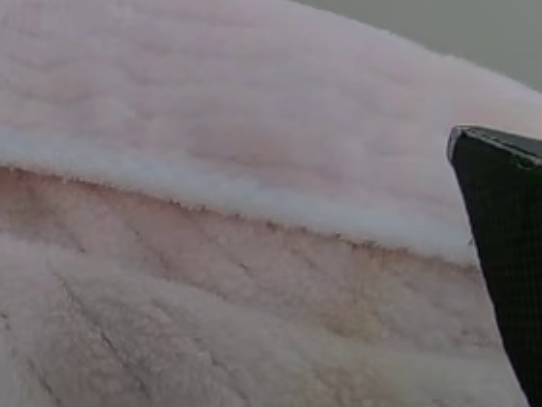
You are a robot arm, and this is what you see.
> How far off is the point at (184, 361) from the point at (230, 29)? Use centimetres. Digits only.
10.4
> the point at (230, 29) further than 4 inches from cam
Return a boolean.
True
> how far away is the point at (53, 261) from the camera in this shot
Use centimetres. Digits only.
14.8
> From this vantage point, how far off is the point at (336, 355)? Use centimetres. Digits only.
14.3
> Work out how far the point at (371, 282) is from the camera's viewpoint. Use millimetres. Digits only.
162
